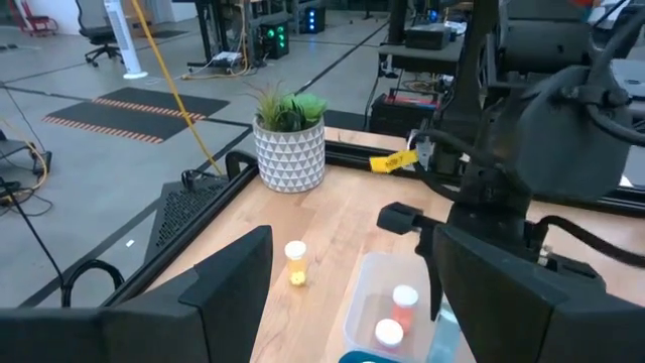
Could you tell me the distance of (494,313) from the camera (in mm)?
75

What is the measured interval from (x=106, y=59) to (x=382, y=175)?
5553 millimetres

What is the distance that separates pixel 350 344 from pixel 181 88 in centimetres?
400.6

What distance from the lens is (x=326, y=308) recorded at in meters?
0.41

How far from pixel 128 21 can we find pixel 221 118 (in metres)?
2.85

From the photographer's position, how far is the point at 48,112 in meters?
3.16

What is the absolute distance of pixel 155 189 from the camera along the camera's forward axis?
2111mm

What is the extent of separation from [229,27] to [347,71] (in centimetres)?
170.0

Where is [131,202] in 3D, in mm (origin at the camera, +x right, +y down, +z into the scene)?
(-1190, 109, 1992)

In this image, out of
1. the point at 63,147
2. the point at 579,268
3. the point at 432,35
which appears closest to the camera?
the point at 579,268

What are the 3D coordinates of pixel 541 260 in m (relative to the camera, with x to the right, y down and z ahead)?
(0.178, 0.063, 0.266)

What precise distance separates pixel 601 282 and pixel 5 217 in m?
2.63

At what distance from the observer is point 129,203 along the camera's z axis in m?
1.98

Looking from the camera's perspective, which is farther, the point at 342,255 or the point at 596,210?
the point at 596,210

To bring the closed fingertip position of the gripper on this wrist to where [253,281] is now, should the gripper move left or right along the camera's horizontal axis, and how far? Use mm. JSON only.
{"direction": "left", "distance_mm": 29}

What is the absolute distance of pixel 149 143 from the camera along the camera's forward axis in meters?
2.62

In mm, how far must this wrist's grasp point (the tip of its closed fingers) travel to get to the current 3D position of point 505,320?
50

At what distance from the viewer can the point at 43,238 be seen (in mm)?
1736

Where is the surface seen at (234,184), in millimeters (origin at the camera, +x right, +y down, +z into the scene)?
(-171, -1, 615)

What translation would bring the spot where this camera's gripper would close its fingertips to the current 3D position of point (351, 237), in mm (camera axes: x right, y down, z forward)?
(31, 65, 408)

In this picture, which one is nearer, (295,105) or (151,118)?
(295,105)

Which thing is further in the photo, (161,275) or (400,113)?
(400,113)

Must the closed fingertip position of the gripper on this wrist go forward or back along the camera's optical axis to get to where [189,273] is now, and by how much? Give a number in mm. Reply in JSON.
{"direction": "back", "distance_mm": 37}

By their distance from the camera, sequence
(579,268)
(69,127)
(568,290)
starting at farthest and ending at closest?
1. (69,127)
2. (579,268)
3. (568,290)

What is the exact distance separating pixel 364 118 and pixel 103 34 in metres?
3.47

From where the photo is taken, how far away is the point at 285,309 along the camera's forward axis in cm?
41.0

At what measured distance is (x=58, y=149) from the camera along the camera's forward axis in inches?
99.75
